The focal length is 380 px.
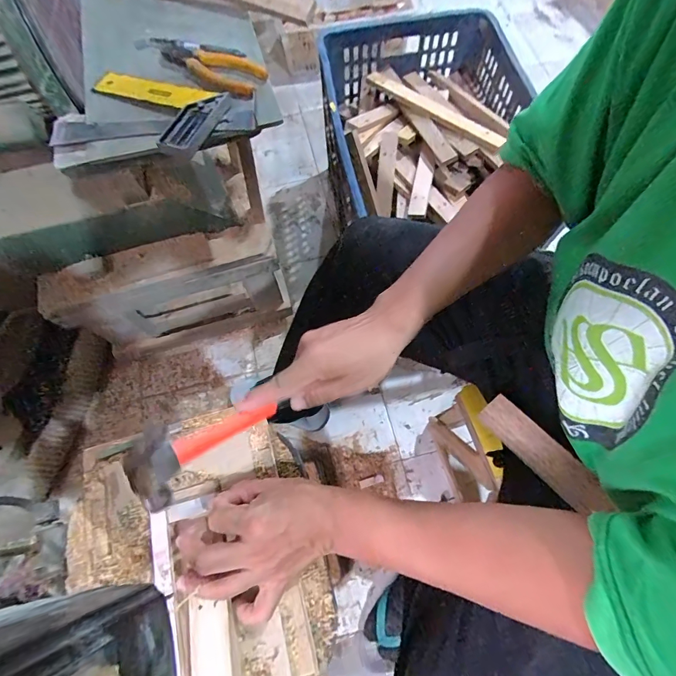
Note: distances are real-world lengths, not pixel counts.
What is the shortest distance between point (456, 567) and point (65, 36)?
745mm

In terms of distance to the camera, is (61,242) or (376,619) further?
(376,619)

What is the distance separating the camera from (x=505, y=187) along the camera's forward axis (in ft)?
1.245

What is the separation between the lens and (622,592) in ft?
0.764

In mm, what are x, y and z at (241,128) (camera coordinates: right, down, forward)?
(-120, -260, 469)

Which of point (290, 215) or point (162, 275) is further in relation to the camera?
point (290, 215)

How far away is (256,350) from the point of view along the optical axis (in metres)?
1.010

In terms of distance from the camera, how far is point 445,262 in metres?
0.372

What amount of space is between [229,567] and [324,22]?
4.960 ft

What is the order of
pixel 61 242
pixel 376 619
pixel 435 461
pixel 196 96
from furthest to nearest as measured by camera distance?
1. pixel 435 461
2. pixel 376 619
3. pixel 61 242
4. pixel 196 96

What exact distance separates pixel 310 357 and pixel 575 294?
226mm

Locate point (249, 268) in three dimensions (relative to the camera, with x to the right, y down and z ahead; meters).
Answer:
(-0.176, -0.138, 0.751)

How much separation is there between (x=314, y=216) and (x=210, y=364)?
1.810 feet

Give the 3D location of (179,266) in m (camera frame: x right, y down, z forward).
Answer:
(-0.299, -0.135, 0.715)

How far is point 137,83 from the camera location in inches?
19.69

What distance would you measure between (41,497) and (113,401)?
25.5cm

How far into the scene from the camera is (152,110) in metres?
0.486

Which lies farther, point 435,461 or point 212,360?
point 212,360

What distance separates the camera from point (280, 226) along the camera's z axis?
1.150 m

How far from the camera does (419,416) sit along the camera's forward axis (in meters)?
0.930

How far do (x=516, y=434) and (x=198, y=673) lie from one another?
1.238 feet

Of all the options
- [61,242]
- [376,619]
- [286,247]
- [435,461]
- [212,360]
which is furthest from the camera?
[286,247]

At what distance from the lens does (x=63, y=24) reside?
49.0cm
